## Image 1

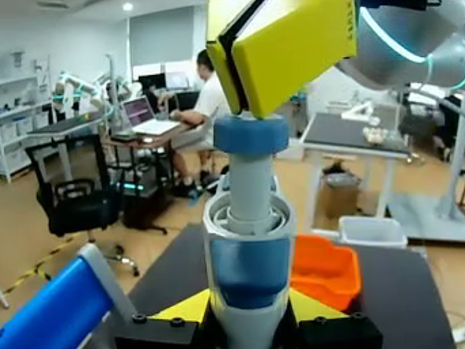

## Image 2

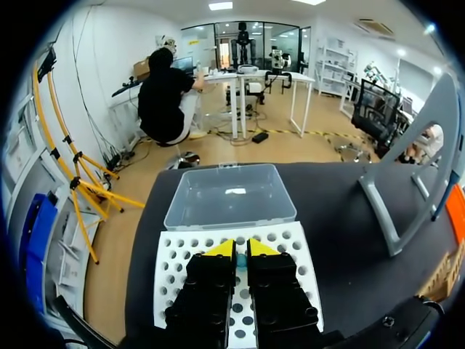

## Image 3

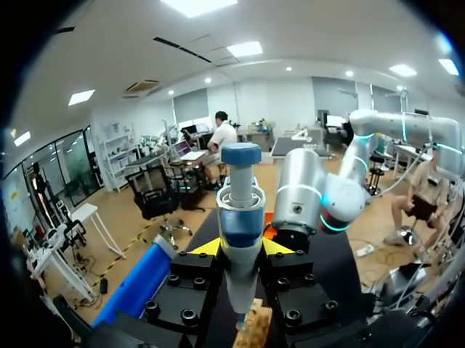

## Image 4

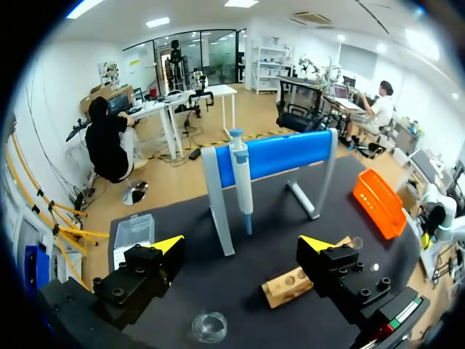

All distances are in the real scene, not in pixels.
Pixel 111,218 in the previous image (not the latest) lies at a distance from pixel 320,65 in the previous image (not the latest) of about 584 cm.
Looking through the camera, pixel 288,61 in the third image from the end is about 94 cm away.
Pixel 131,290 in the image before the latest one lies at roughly 18 cm from the camera.
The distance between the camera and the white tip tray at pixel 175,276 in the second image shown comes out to 10 cm.
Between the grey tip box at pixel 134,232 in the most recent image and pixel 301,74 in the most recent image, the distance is 557 cm.
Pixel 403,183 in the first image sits 299 cm from the camera.
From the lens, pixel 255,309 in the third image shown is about 28 cm away.
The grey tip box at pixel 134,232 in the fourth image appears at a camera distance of 38 cm.
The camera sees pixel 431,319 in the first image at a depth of 43 cm.
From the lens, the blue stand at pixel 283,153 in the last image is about 27 cm away.
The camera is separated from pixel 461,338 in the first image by 97 cm.
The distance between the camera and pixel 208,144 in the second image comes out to 169 cm.
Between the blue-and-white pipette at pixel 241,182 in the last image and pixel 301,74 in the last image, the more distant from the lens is pixel 301,74 in the last image.
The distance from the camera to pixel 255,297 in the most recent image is 30 cm.
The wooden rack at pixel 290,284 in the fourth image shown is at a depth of 25 cm.
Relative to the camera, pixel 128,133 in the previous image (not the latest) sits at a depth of 369 cm.
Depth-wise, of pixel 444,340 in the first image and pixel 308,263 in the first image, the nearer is pixel 444,340 in the first image.
